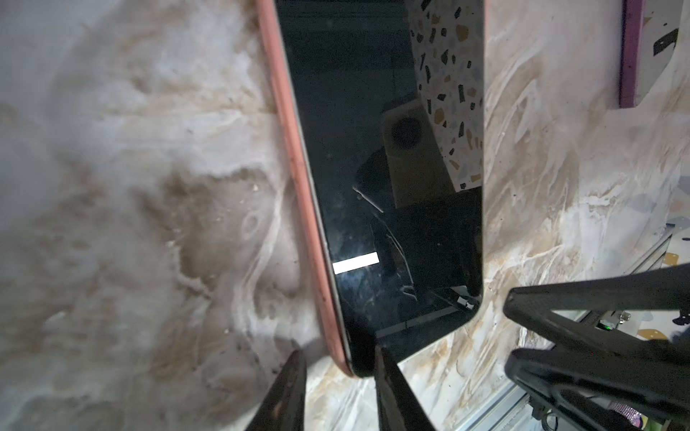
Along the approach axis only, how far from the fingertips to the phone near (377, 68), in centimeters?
Looks like 2.9 cm.
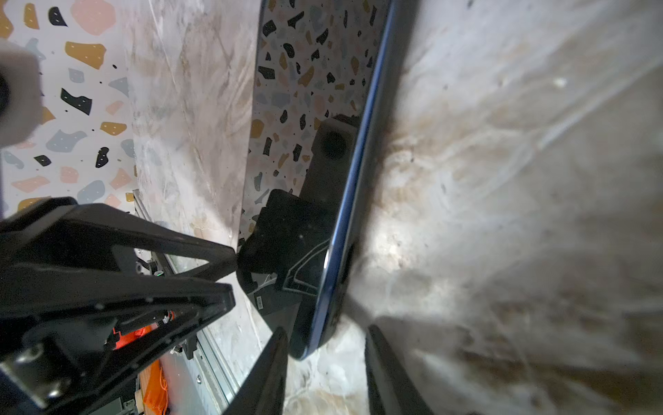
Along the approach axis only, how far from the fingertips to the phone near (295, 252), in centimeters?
Looks like 2.8 cm.
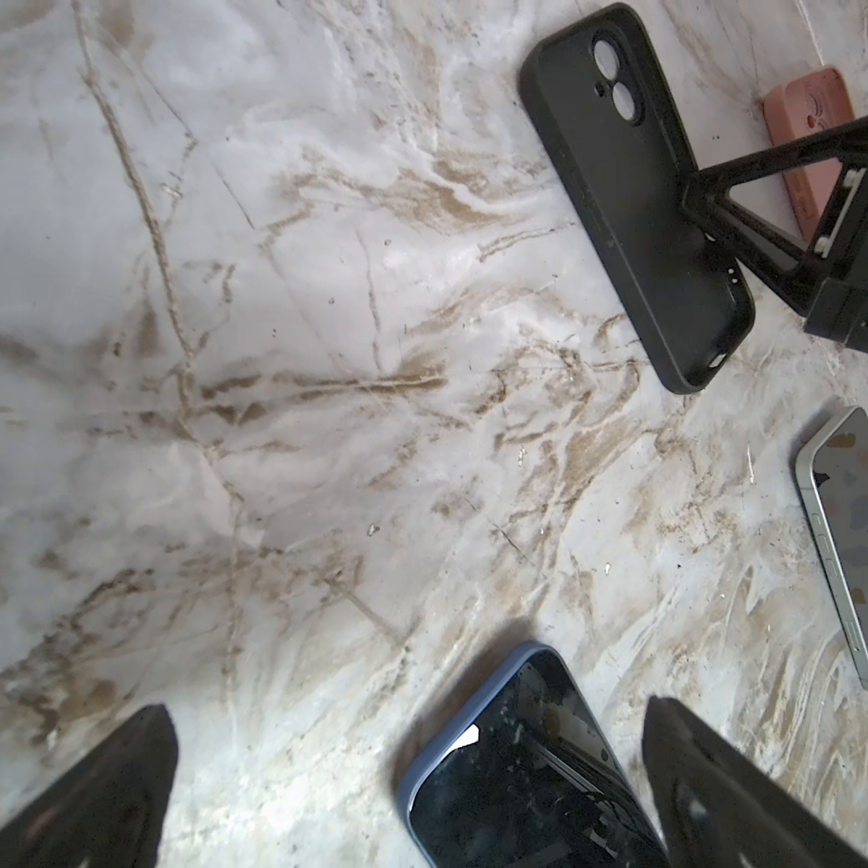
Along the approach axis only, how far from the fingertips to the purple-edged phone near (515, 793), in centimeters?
Looks like 3.5 cm.
